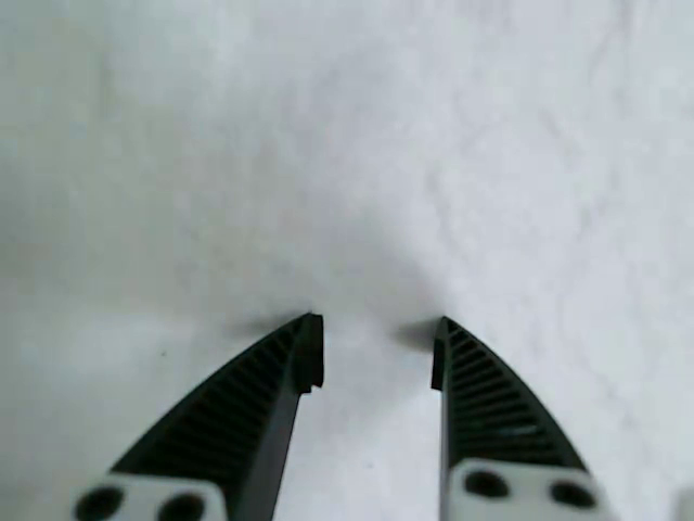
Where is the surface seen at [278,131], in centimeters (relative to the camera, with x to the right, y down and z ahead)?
(-1.6, -3.0, 11.3)

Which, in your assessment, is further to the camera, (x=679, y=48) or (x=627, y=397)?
(x=627, y=397)

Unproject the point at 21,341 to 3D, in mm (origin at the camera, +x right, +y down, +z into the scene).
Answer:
(-86, 21, 129)

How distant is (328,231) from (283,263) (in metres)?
0.014

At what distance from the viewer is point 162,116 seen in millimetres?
113

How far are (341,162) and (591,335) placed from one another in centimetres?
7.8

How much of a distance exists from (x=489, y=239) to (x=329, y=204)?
0.040m

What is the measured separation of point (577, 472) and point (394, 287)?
0.195 ft

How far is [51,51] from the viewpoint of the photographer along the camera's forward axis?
0.109 metres

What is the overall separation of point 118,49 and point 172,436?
0.083m

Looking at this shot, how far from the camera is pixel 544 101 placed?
0.359 feet

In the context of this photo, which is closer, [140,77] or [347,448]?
[140,77]

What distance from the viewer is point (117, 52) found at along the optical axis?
10.9 cm

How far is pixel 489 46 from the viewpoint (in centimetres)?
10.6

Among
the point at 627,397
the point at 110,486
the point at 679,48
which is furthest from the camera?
the point at 627,397

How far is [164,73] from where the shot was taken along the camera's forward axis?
110mm

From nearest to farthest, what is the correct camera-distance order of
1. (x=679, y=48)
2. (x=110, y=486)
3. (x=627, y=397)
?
1. (x=110, y=486)
2. (x=679, y=48)
3. (x=627, y=397)

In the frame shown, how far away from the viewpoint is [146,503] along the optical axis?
68 millimetres

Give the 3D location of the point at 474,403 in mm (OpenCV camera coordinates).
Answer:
(25, 27, 94)

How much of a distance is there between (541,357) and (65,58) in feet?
0.443

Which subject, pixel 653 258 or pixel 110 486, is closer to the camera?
pixel 110 486

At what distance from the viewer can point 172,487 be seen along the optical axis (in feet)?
0.231

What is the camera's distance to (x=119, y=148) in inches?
4.52
